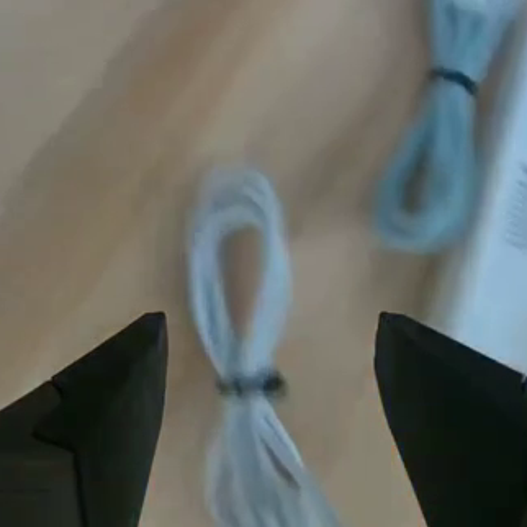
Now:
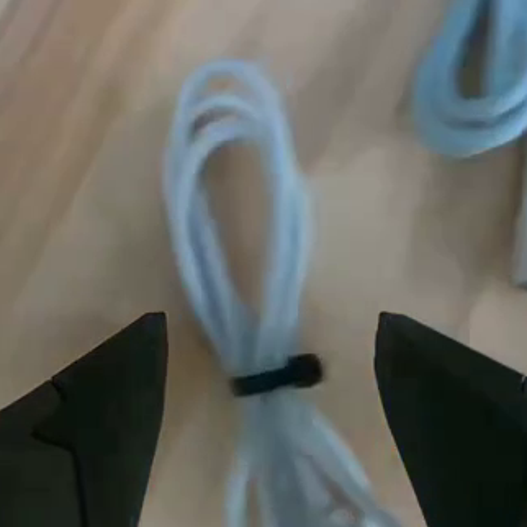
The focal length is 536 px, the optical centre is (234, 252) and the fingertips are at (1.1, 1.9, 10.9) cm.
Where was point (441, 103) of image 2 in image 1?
[388, 213]
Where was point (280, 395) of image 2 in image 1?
[253, 397]
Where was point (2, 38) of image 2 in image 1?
[76, 124]
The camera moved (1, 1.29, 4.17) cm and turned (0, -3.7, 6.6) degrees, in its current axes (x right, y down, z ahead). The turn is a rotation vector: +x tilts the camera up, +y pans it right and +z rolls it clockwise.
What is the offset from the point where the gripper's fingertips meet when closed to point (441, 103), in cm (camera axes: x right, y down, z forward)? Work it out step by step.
Match in image 1: (388, 213)
Lens distortion: small
Without the rotation = (388, 213) rotated by (0, 3.7, -6.6) degrees = (420, 192)
Parallax in y = 192 - 103 = 89 px
Pixels from centre = 192 - 252 = -60 px
Depth = (focal length × move down - pixels from centre × move ahead) / parallax = (536 × 1.29 - (-60) × 4.17) / 89 = (691.44 - (-250.2)) / 89 = 941.64 / 89 = 10.6 cm
Right of the camera = (x - centre x) × depth / focal length = (441 - 234) × 10.6 / 536 = 4.1 cm
Down from the camera = (y - centre y) × depth / focal length = (103 - 252) × 10.6 / 536 = -2.9 cm
From the fingertips = (right, down, depth) - fingertips = (4.1, -2.9, 10.6) - (1.1, 1.9, 10.9) = (3.0, -4.8, -0.3) cm
If I closed now, would that point be between the fingertips? no
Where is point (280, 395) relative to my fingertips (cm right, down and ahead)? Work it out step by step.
Match in image 1: (253, 397)
Lens distortion: small
Without the rotation = (253, 397) rotated by (0, 3.7, -6.6) degrees = (304, 393)
Parallax in x = 304 - 280 = 24 px
Pixels from centre = 304 - 234 = 70 px
Depth = (focal length × move right - pixels from centre × move ahead) / parallax = (536 × 1 - 70 × 4.17) / 24 = (536 - 291.9) / 24 = 244.1 / 24 = 10.2 cm
Right of the camera = (x - centre x) × depth / focal length = (280 - 234) × 10.2 / 536 = 0.9 cm
Down from the camera = (y - centre y) × depth / focal length = (395 - 252) × 10.2 / 536 = 2.7 cm
From the fingertips = (right, down, depth) - fingertips = (0.9, 2.7, 10.2) - (1.1, 1.9, 10.9) = (-0.2, 0.8, -0.7) cm
If I closed now, would that point be between the fingertips? yes
